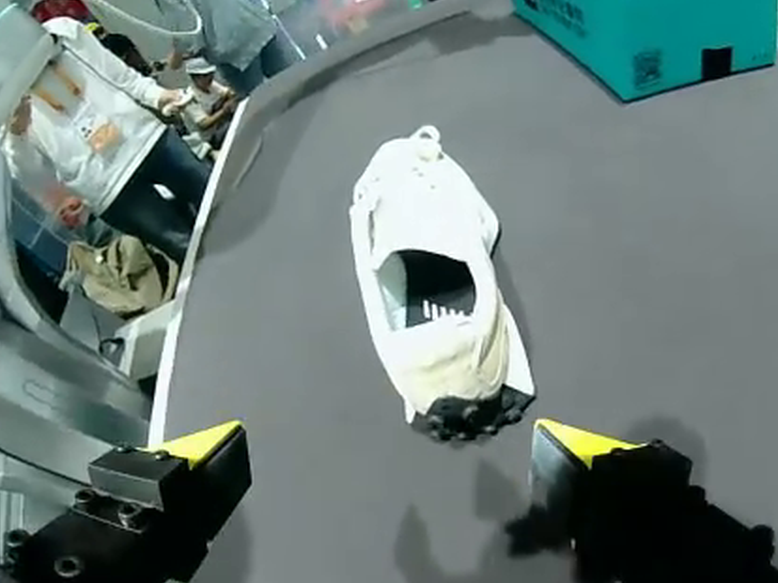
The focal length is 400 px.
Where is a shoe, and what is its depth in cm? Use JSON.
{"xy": [425, 228], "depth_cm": 24.8}
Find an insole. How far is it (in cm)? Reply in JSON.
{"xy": [442, 290], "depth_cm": 28.9}
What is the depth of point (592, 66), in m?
0.400
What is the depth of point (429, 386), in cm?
19.7
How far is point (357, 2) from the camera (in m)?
3.689
